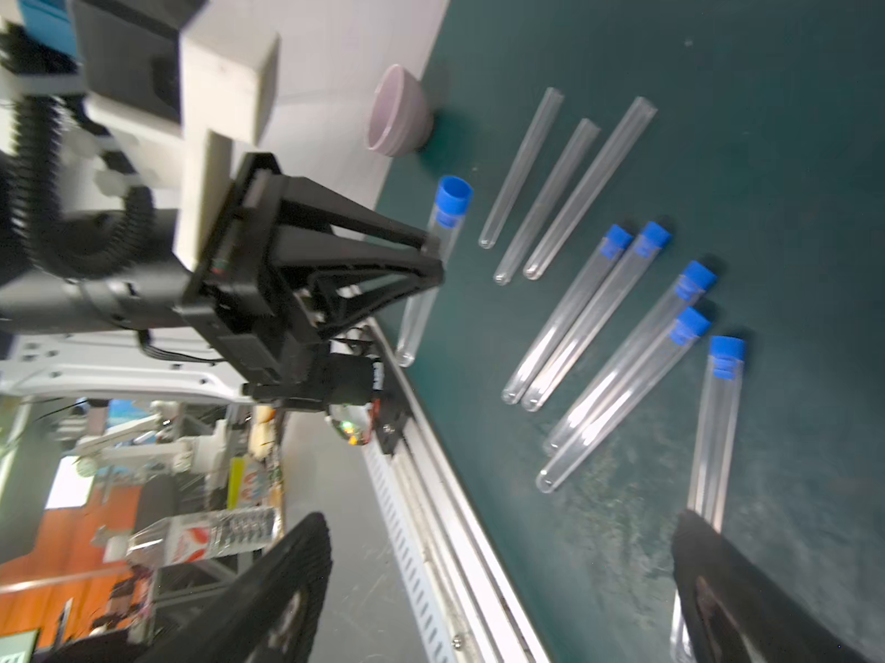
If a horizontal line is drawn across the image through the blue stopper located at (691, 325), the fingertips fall below it.
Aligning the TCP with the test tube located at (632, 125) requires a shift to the right.
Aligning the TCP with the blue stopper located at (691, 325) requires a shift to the right.
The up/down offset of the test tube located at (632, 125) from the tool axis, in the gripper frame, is 87 mm up.
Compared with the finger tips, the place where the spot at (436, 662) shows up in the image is lower.
